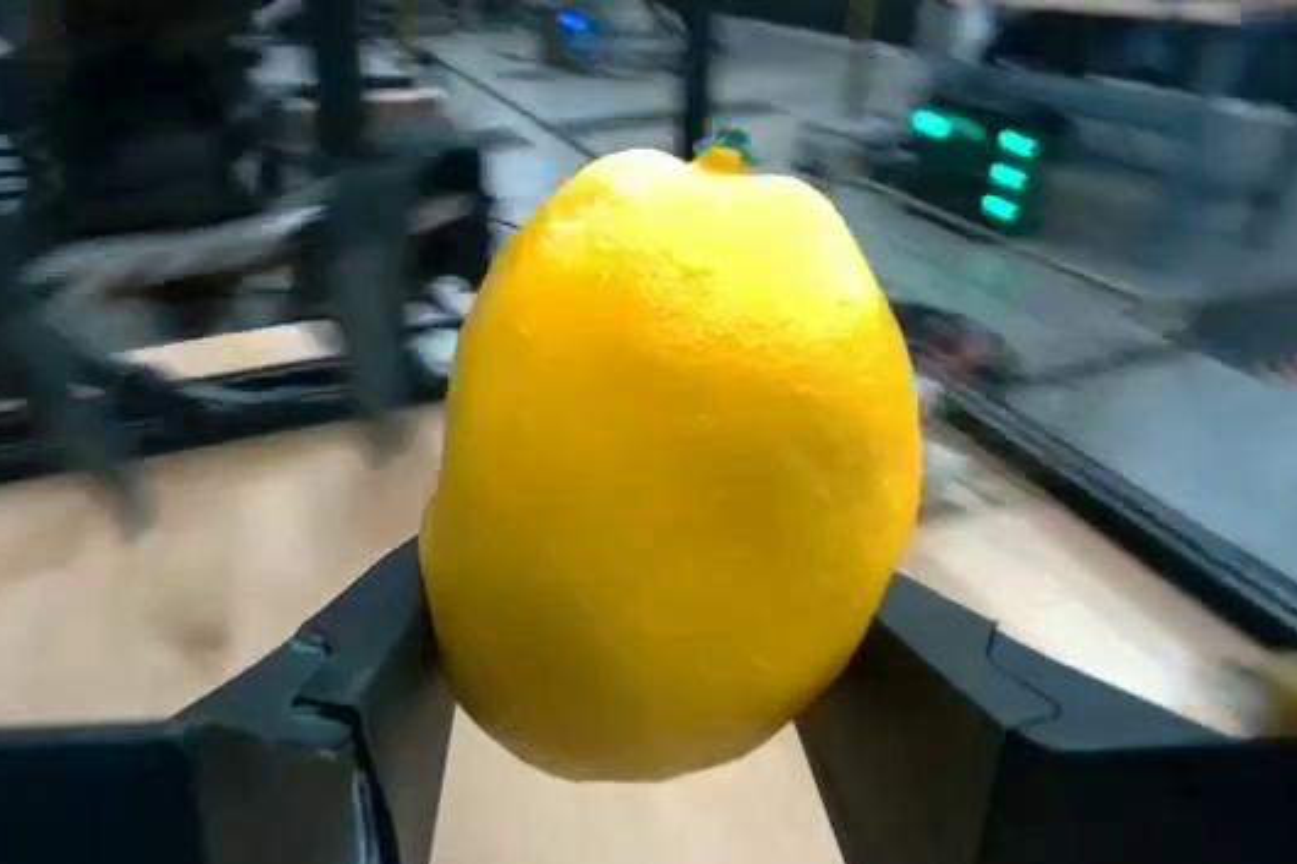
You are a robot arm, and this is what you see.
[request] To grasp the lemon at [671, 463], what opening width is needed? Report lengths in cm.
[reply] Probably around 4.6 centimeters.
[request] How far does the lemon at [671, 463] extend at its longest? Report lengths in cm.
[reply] I'd say 6.4 centimeters.
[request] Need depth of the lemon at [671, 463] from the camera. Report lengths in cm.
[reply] Estimated at 6.9 centimeters.
